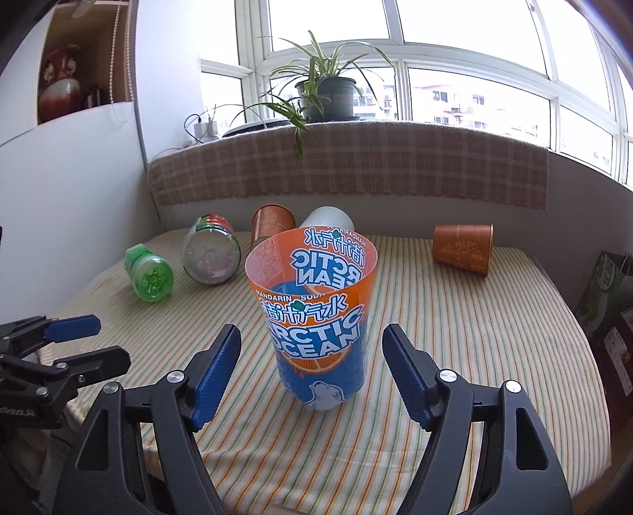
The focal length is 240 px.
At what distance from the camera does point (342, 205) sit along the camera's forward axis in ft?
1.423

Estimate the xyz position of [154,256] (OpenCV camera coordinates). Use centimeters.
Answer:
(-21.5, -1.0, 28.2)

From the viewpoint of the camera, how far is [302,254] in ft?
0.490

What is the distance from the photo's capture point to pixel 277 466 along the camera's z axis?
0.399 ft

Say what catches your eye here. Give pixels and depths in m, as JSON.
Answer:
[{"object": "striped tablecloth", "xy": [455, 356], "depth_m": 0.182}, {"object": "potted plant", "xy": [325, 95], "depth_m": 0.442}]

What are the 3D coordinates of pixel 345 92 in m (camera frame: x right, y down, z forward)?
(0.075, -0.386, 0.447)

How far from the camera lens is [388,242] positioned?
1.234 feet

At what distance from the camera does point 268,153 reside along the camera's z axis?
0.417 metres

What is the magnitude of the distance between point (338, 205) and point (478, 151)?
27.8cm

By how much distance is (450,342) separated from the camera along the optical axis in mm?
198

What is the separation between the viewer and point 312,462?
124 millimetres

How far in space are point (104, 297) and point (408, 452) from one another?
0.469m

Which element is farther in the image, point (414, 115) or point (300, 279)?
point (414, 115)

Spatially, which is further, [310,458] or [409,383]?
[310,458]

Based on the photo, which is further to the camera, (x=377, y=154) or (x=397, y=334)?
(x=377, y=154)

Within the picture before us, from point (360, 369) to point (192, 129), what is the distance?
792 millimetres

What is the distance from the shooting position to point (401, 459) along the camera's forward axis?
11.7 cm

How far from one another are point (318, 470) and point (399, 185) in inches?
15.94
